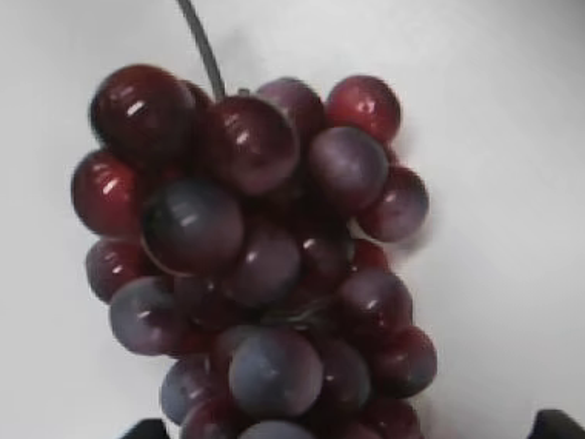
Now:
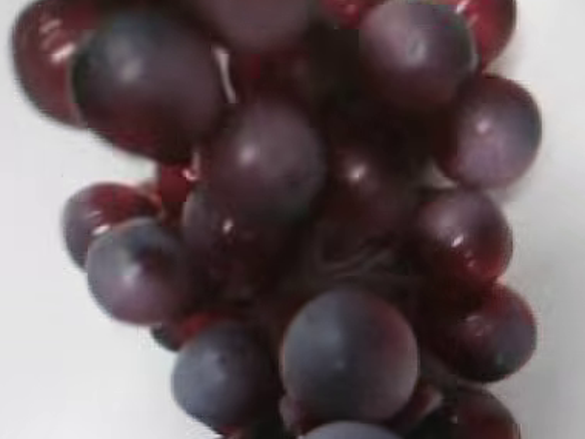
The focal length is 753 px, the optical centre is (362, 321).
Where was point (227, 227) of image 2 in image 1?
moved
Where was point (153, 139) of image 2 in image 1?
moved
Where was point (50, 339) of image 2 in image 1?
[54, 319]
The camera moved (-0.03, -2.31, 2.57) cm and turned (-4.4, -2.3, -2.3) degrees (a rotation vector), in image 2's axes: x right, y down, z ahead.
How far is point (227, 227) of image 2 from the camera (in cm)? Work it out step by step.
In image 1: it moved, so can't triangulate
Estimated depth ≈ 11.6 cm
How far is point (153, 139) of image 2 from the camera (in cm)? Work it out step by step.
In image 1: it moved, so can't triangulate
Estimated depth ≈ 10.7 cm
